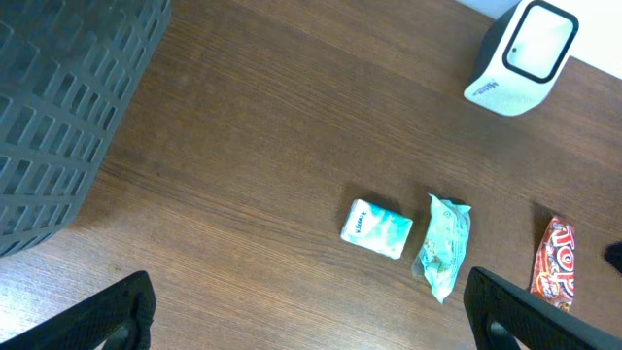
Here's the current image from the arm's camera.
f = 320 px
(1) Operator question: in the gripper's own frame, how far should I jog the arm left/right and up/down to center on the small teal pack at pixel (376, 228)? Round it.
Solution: Right: 3 inches and down: 6 inches.
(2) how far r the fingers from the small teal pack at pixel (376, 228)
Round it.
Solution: 12 inches.
